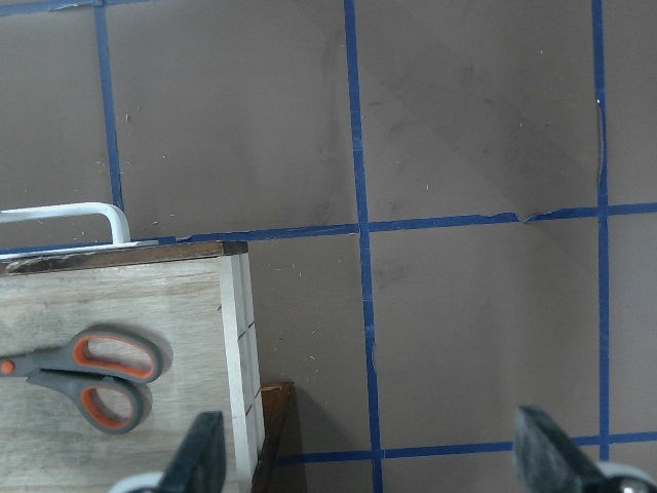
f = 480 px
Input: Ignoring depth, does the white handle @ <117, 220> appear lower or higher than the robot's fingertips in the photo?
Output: Higher.
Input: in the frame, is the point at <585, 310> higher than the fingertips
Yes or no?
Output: Yes.
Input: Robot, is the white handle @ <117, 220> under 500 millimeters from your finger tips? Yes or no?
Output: Yes.
